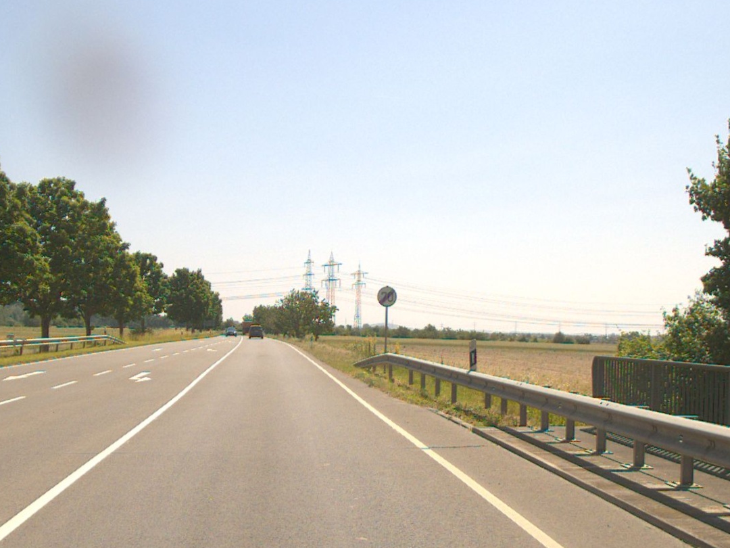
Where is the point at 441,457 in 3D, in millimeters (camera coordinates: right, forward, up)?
(867, 12528, -2008)

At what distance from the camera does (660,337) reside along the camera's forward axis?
23198 millimetres

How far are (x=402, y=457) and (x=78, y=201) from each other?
5360cm

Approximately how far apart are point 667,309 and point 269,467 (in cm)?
1313

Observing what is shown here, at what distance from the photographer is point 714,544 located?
24.6 ft

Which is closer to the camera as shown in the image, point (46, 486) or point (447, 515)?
point (447, 515)

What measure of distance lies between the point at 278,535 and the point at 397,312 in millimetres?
26487

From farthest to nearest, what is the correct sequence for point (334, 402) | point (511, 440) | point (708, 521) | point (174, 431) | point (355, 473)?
point (334, 402) > point (174, 431) > point (511, 440) > point (355, 473) > point (708, 521)

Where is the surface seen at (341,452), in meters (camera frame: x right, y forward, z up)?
(-0.29, 13.02, -2.03)

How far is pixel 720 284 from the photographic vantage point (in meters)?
20.9

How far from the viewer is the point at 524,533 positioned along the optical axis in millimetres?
7895

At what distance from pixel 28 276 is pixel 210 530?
43.5 m

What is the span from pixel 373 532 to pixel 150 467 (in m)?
4.17

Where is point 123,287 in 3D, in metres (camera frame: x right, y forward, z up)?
(-17.61, 78.71, -0.94)

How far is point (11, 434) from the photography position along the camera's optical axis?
1464cm

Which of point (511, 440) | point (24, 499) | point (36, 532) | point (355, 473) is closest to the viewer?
point (36, 532)

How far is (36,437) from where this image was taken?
14227 mm

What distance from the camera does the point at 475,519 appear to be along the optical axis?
8.40 meters

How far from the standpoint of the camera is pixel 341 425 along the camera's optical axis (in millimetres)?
16559

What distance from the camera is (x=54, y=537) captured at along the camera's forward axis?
24.5 feet

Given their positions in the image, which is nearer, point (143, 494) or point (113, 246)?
point (143, 494)

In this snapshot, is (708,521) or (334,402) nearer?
(708,521)

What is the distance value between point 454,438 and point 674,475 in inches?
177
